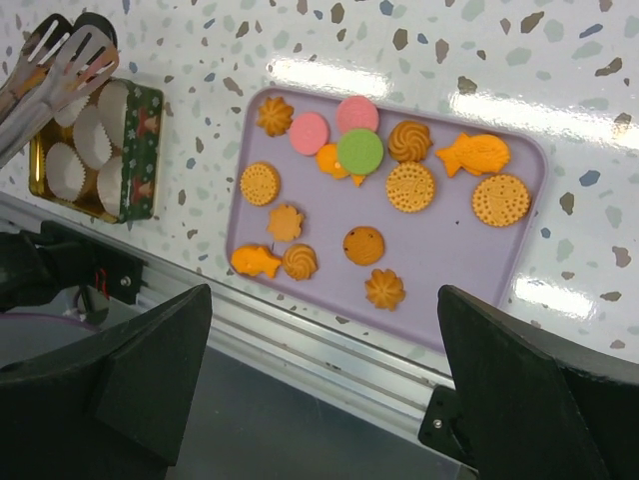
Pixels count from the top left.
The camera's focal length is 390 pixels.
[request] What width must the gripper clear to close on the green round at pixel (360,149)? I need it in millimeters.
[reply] roughly 44 mm
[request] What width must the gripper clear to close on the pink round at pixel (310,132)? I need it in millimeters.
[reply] roughly 44 mm
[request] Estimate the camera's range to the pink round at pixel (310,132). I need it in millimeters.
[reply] roughly 407 mm
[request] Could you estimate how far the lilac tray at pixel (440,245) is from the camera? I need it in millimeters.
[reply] roughly 383 mm
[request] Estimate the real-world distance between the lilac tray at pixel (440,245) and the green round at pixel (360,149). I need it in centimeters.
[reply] roughly 12.1 cm
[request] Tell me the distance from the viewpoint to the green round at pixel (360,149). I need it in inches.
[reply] roughly 14.8 in
